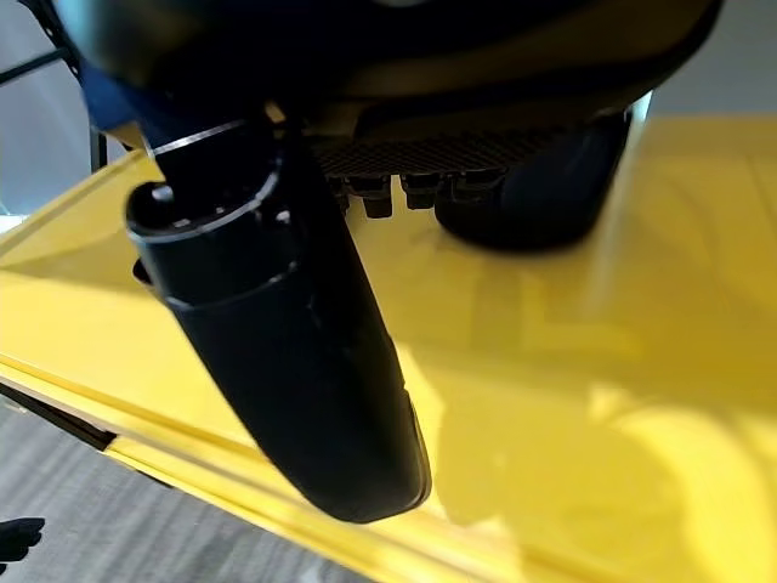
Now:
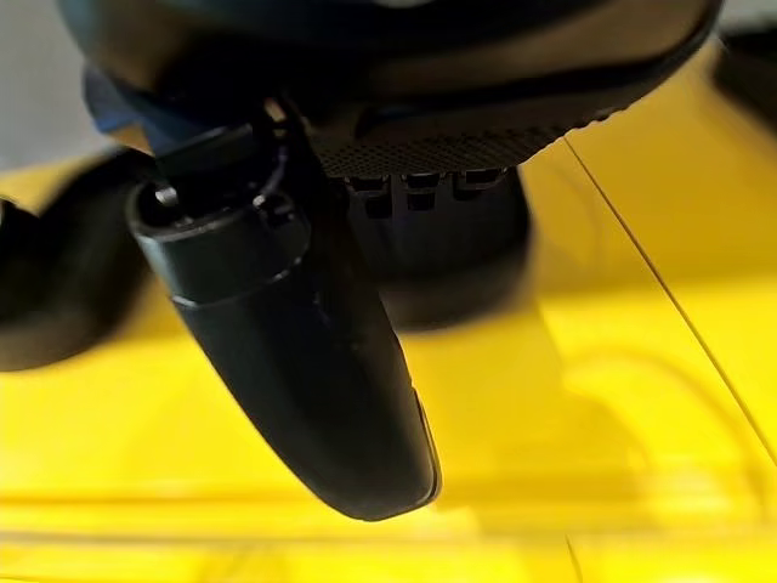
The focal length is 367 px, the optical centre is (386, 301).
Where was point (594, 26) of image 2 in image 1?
on the gripper
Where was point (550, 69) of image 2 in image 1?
on the gripper
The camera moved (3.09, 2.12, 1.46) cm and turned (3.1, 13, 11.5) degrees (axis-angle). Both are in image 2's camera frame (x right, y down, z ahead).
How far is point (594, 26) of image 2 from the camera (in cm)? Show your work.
Same point in image 1: it moves with the camera, so can't triangulate
Depth: about 4.0 cm
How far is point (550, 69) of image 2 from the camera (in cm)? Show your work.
Same point in image 1: it moves with the camera, so can't triangulate
Depth: about 4.4 cm
